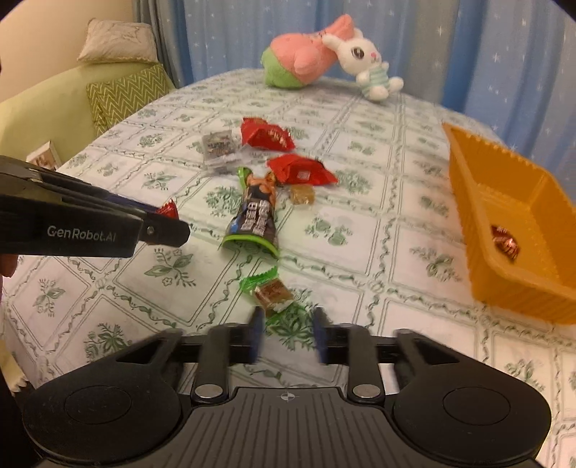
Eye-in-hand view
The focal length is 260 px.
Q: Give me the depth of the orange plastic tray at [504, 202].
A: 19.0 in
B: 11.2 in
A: B: 11.2 in
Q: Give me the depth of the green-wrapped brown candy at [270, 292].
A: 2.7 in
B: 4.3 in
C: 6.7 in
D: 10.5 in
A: C: 6.7 in
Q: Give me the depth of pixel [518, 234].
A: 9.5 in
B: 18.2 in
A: A: 9.5 in
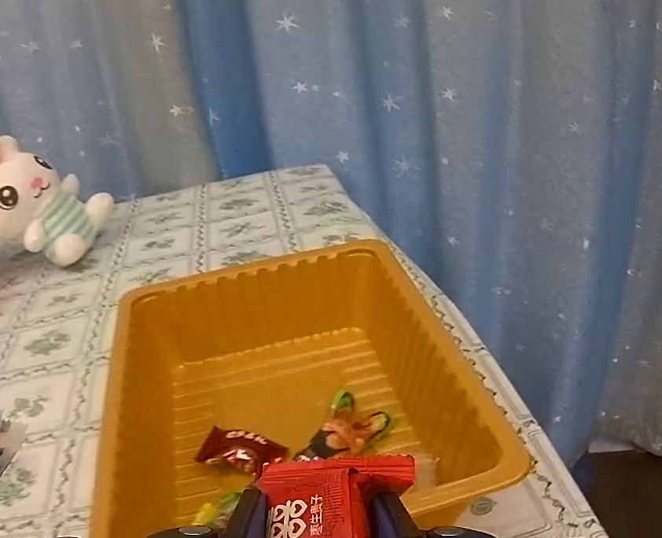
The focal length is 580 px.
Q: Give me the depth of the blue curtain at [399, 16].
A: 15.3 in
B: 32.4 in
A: B: 32.4 in
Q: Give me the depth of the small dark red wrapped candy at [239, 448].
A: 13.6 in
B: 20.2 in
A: A: 13.6 in
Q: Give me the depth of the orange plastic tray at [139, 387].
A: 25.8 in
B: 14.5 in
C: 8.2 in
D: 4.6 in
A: B: 14.5 in
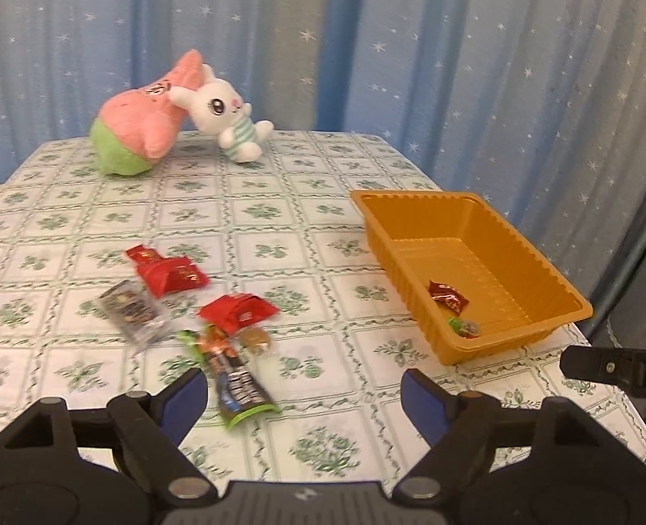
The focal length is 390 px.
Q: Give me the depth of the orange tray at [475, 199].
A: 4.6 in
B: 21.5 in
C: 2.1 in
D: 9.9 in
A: B: 21.5 in
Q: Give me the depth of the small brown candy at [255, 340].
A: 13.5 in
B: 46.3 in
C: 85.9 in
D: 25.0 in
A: A: 13.5 in
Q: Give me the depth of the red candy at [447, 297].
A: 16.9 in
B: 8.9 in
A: A: 16.9 in
